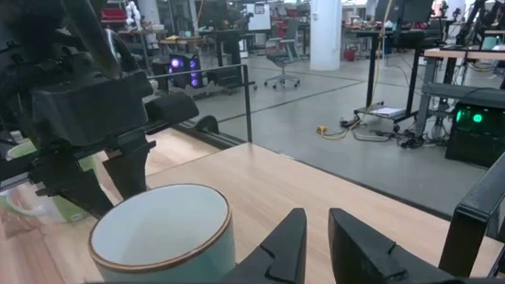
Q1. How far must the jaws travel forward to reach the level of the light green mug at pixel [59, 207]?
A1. 24.0 centimeters

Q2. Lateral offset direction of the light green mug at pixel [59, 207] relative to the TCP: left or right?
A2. left

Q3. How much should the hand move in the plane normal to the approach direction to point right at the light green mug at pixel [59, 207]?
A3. left 30.3 centimeters, down 12.6 centimeters

